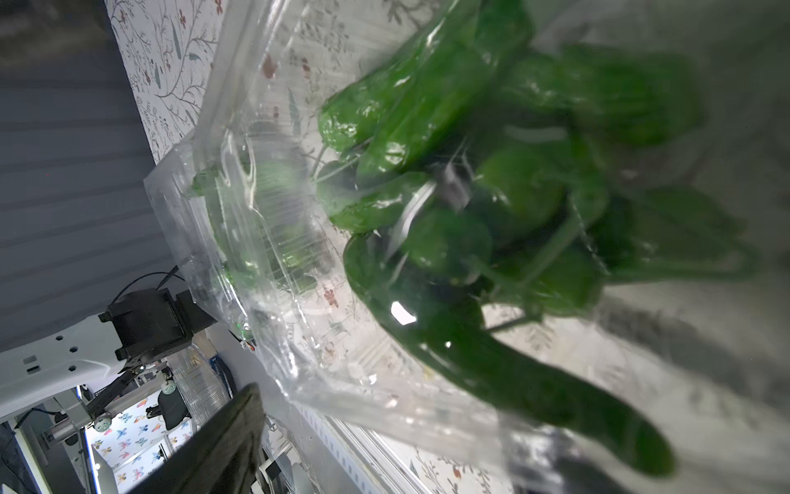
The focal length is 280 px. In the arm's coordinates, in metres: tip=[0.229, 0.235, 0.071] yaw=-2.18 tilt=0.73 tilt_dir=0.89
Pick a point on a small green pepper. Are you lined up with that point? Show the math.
Small green pepper: pixel (514, 385)
Going straight down, the gripper lands at: (471, 308)
Error right in the picture: about 0.035 m
Error up in the picture: about 0.025 m (as if seen from straight overhead; perspective puts the point's pixel below the landing spot)
Picture right, in the arm's axes = (cos(yaw), sin(yaw)) = (cos(-2.18), sin(-2.18)) = (-0.572, -0.820)
Picture up, in the arm's axes = (-sin(yaw), cos(yaw)) = (0.820, -0.572)
Move = error right * picture right + error up * picture up = 0.035 * (-0.572, -0.820) + 0.025 * (0.820, -0.572) = (0.000, -0.043) m
Goal = tip + move = (0.229, 0.235) + (0.000, -0.043) = (0.229, 0.192) m
Distance to move = sqrt(0.000^2 + (-0.043)^2) = 0.043 m
Lined up (within 0.02 m)? 0.043 >= 0.02, so no
